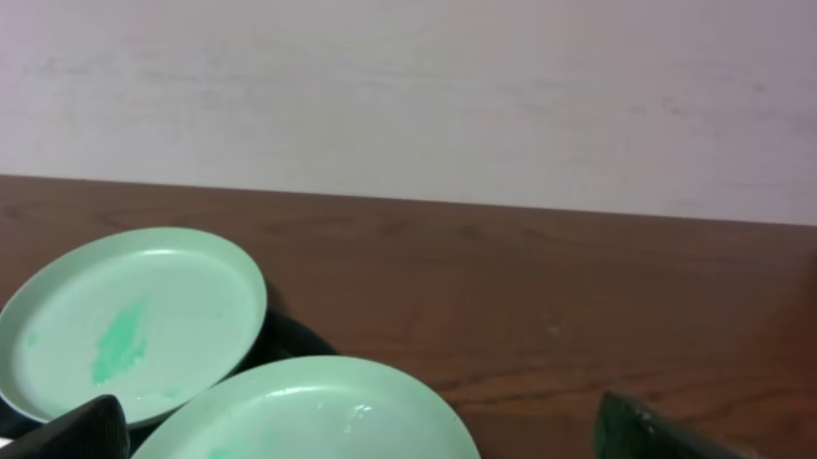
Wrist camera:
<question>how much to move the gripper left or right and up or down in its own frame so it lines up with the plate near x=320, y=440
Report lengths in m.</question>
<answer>left by 0.018, down by 0.136</answer>
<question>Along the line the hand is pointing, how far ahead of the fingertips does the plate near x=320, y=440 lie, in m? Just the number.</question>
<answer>0.133</answer>
